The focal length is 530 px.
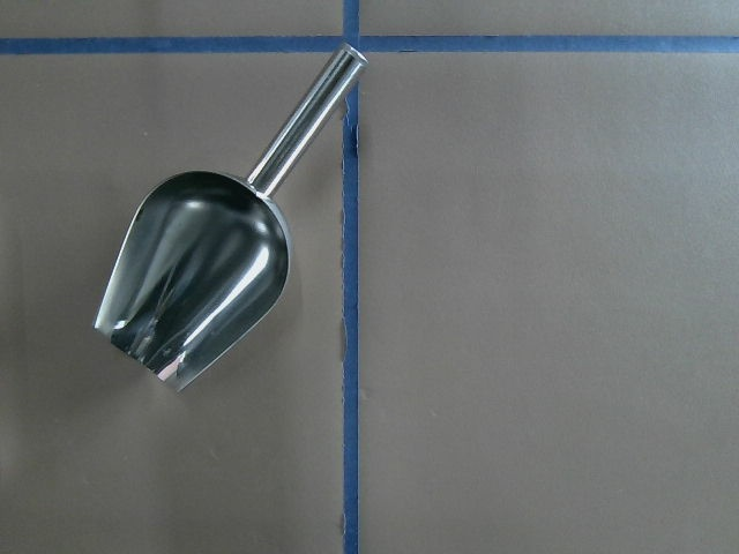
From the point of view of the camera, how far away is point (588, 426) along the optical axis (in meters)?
0.36

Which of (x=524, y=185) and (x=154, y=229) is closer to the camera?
(x=154, y=229)

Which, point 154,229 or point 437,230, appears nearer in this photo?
point 154,229

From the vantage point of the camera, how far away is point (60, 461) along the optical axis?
1.205 feet

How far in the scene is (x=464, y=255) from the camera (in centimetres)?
35.3

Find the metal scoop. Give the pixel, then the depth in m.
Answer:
(196, 278), 0.326 m

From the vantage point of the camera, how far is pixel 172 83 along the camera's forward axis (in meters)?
0.34

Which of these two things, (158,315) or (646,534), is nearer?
(158,315)

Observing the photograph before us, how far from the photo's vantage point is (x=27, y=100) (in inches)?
13.60

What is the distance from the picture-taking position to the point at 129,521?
0.37 meters

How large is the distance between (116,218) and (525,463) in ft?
1.05

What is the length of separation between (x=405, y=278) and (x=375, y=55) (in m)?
0.14

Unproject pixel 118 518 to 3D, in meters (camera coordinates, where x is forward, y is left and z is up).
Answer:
(0.371, 0.176, -0.170)

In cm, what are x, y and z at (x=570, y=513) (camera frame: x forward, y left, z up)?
(36.8, -13.8, -16.4)

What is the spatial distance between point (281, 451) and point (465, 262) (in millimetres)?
180

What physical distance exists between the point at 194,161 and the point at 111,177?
56mm

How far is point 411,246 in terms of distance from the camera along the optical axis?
1.158ft

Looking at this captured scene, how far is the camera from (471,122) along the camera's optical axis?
34.5cm
